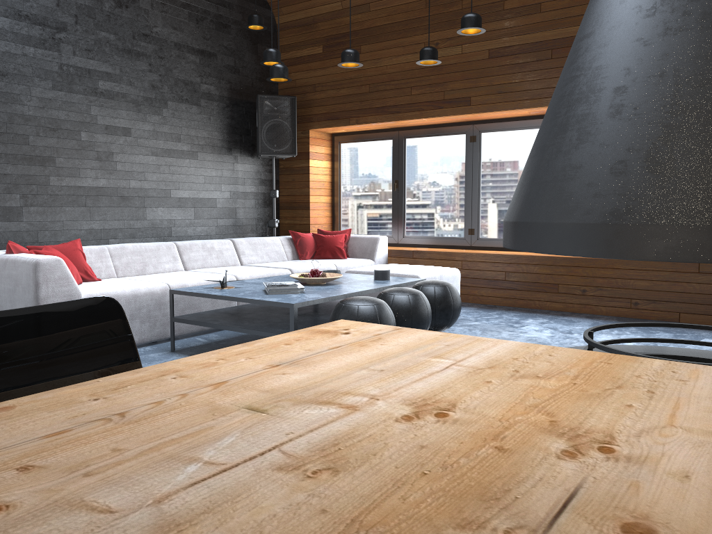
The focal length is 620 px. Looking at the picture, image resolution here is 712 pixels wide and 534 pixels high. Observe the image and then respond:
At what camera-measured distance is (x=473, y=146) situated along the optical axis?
6.83m

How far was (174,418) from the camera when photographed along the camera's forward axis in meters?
0.74

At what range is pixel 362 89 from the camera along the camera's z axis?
7.07 m

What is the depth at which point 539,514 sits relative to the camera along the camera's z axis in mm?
504

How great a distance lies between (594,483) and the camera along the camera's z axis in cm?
56

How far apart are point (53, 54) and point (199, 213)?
212 centimetres

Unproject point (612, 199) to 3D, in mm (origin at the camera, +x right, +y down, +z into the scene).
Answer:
(647, -166, 1552)

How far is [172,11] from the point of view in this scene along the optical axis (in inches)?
253

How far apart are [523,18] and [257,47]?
126 inches

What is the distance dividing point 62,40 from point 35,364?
5.44 metres

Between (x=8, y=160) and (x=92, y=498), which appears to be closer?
(x=92, y=498)

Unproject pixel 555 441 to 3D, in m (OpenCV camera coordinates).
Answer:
(0.21, 0.19, 0.66)

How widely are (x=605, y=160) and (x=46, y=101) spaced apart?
17.0 feet

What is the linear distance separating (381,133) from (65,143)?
3.55 meters

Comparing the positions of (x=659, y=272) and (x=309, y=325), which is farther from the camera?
(x=659, y=272)

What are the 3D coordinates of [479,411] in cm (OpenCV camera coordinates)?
(15, 18, 76)

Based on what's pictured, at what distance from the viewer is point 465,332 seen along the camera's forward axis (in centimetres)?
491

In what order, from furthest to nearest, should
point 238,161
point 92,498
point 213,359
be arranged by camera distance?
point 238,161 → point 213,359 → point 92,498

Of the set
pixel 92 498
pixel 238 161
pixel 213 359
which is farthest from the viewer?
pixel 238 161

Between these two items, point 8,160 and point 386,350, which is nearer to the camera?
point 386,350

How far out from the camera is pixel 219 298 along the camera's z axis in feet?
12.9

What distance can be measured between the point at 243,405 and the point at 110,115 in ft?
19.0

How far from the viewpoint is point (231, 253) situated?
5972 mm
